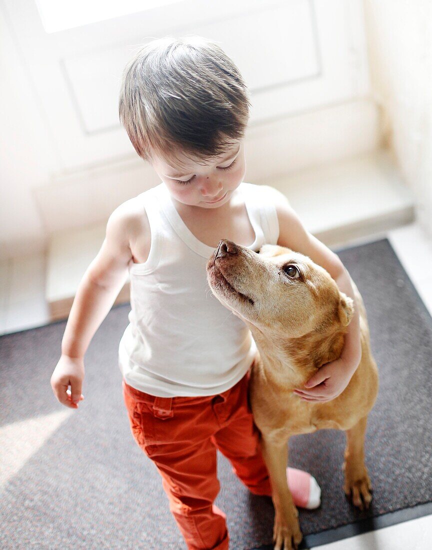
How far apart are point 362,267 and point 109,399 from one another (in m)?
0.80

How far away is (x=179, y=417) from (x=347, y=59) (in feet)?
4.23

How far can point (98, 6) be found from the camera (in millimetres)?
1628

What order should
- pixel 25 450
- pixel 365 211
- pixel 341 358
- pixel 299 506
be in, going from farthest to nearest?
pixel 365 211 > pixel 25 450 > pixel 299 506 > pixel 341 358

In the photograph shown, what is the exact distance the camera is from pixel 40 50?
5.32 ft

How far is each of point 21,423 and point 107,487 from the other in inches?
12.5

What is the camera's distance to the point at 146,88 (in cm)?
82

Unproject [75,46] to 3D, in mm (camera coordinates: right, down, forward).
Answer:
(-408, -661, 1622)

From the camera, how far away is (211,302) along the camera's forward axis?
99cm

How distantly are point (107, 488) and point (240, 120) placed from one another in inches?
34.2

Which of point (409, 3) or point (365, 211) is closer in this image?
point (409, 3)

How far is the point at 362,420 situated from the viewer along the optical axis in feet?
3.50

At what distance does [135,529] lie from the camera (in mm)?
1174

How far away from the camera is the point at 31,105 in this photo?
171cm

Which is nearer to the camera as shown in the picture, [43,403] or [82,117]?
[43,403]

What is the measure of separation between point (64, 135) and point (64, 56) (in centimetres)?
24

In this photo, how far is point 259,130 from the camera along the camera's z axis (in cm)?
183

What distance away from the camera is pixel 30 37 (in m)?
1.60

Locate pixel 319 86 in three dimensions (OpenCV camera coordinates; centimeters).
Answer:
(33, -60, 179)

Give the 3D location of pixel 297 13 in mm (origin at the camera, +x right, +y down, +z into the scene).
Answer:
(242, -772, 1655)

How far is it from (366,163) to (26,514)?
146 centimetres

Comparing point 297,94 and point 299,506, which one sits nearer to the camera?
point 299,506

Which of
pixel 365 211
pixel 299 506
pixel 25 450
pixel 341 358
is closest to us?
pixel 341 358
